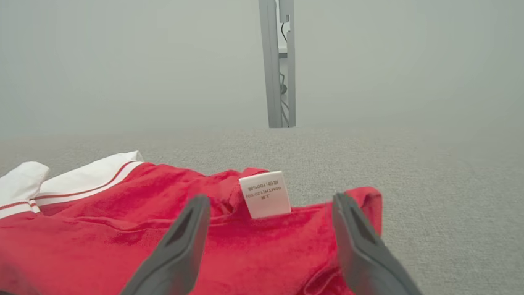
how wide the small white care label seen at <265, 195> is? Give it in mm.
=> About 25 millimetres across.
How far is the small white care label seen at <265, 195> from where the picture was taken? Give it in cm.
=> Approximately 17.5 centimetres.
